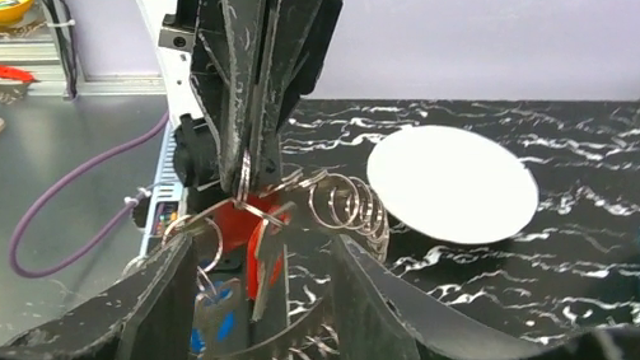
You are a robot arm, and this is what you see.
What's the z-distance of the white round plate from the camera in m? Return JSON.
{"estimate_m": 0.661}
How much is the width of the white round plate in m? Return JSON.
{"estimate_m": 0.204}
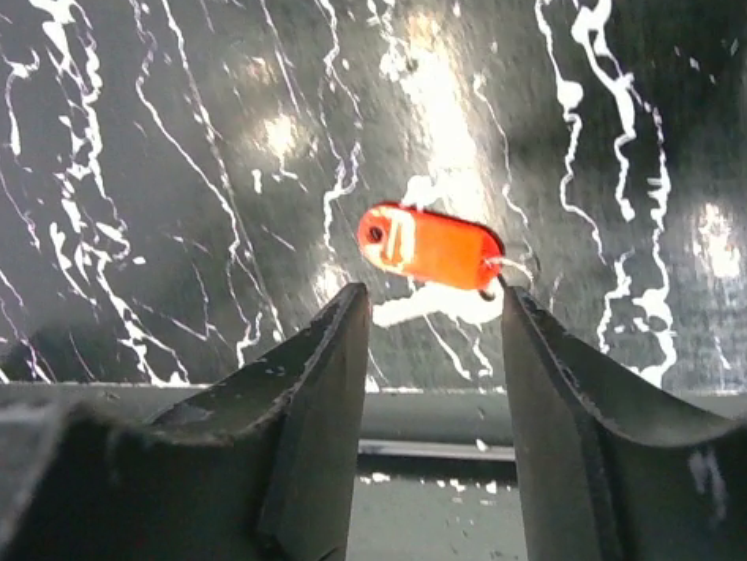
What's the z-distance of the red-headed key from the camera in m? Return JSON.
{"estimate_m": 0.204}
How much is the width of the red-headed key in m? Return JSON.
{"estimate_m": 0.024}
